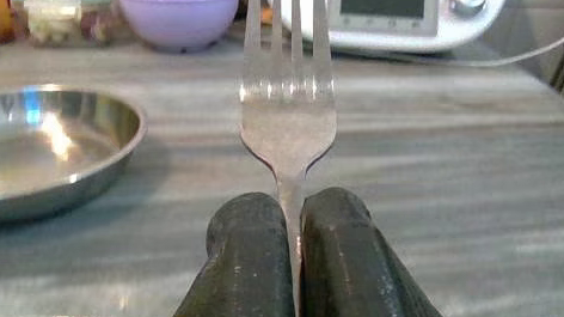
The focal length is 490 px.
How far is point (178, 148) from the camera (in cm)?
34.1
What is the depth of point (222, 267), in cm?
6.9
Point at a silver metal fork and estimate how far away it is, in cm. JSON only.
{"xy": [288, 101], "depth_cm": 13.3}
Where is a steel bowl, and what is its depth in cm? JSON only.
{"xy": [28, 152], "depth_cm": 32.2}
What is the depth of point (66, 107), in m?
0.34
